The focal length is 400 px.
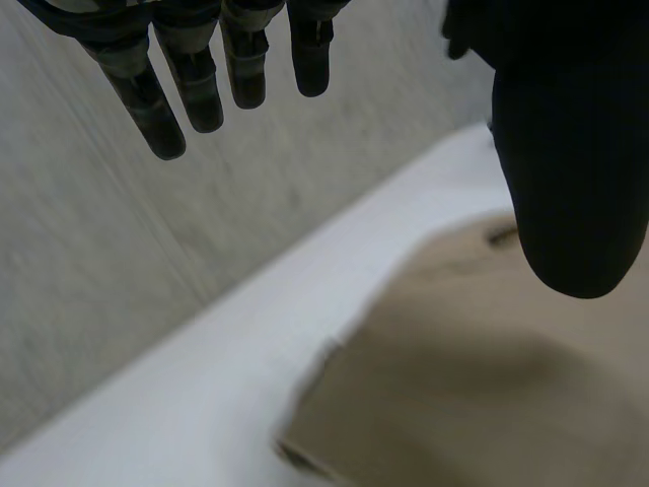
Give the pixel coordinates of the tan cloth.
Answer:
[477, 395]

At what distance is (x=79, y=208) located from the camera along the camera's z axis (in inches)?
20.27

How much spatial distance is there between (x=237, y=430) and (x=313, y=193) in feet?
1.543

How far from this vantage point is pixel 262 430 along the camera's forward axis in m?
0.282

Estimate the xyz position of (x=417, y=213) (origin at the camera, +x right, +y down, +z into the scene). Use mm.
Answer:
(121, -44, 527)

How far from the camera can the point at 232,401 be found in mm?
333

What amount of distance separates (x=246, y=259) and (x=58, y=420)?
12.67 inches

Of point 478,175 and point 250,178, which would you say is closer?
point 478,175

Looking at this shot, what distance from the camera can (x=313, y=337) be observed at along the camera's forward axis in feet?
1.194

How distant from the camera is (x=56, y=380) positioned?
0.506 metres

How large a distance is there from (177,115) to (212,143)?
0.062 metres

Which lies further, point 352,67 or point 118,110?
point 352,67

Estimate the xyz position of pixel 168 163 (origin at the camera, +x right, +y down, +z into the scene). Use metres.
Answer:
(-0.226, -0.120, 0.572)

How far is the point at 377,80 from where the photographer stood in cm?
77.0

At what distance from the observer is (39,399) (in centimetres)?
49.7

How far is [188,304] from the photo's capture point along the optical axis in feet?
1.944

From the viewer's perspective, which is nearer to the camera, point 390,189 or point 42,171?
point 42,171

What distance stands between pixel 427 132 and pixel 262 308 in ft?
1.838
